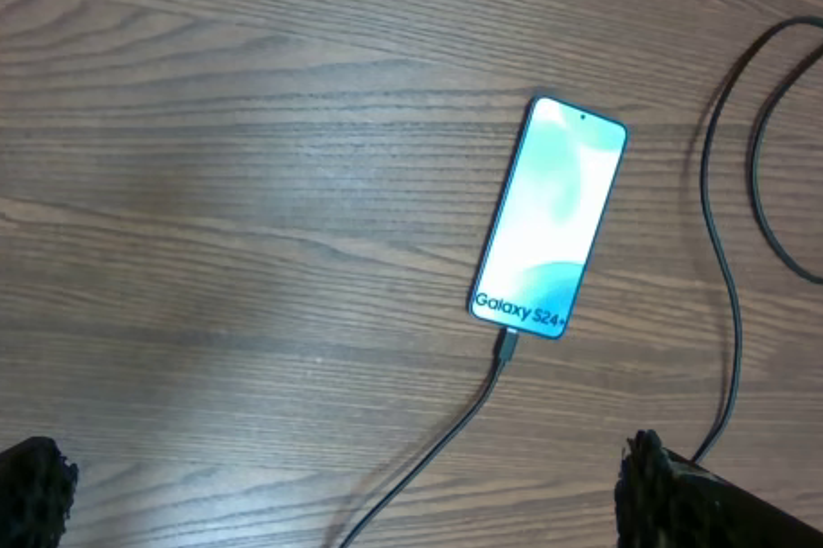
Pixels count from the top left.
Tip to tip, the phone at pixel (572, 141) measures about one hundred fifty-six millimetres.
